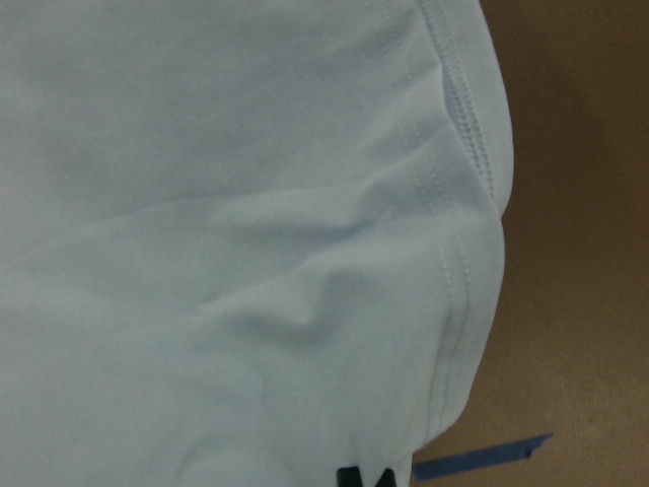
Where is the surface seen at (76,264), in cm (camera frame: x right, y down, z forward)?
(-11.9, 1.1, 22.5)

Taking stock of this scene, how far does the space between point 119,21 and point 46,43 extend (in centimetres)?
3.7

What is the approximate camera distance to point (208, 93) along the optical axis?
214 millimetres

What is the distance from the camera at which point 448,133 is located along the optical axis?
0.657 ft

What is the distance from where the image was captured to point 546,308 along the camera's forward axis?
209 mm

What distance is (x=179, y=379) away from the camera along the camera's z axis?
22.1 cm

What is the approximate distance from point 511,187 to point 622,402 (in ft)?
0.365

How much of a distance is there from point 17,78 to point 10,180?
0.048 m

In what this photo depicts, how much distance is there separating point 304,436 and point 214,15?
18.8 cm

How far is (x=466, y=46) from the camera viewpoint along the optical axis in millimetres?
199

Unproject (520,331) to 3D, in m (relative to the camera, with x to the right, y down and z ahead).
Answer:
(0.088, 0.040, 0.212)

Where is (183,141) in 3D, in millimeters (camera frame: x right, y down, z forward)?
(-66, -46, 217)

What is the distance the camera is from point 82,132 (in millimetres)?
221

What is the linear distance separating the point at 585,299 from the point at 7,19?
29.2 cm

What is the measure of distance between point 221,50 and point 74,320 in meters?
0.145

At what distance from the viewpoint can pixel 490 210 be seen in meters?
0.198

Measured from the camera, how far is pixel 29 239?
0.741 ft

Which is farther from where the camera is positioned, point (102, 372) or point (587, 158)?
point (102, 372)

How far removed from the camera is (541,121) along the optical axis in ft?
0.651
